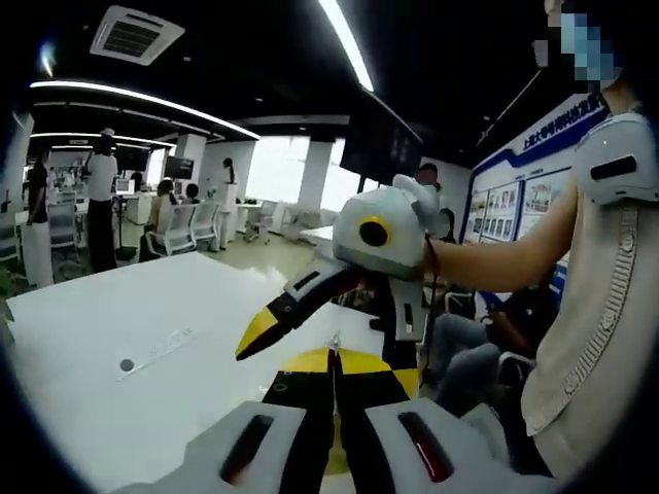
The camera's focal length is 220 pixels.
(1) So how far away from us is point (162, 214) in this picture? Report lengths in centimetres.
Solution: 175.3 centimetres
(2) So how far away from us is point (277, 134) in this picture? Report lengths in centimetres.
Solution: 506.9 centimetres
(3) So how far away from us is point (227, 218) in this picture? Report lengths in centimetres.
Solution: 348.5 centimetres
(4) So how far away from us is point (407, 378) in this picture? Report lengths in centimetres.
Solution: 12.6 centimetres
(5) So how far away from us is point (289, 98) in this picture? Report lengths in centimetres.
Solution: 323.7 centimetres
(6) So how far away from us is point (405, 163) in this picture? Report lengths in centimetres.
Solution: 100.6 centimetres
